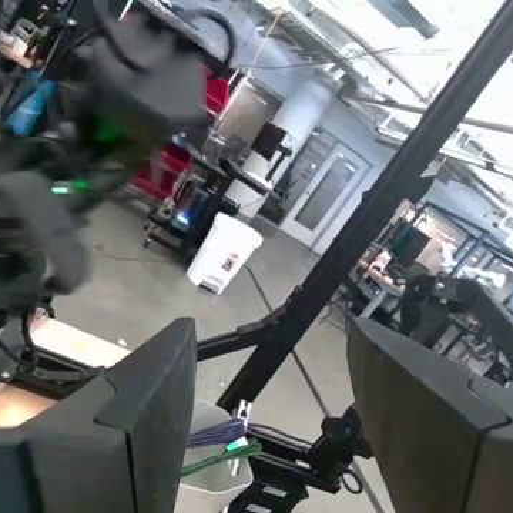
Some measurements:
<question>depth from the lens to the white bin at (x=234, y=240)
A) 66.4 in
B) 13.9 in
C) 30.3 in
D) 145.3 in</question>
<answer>D</answer>
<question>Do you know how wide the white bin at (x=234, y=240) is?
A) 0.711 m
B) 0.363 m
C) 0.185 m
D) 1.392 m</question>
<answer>B</answer>
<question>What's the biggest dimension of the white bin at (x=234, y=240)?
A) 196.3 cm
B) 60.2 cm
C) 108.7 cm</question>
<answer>B</answer>
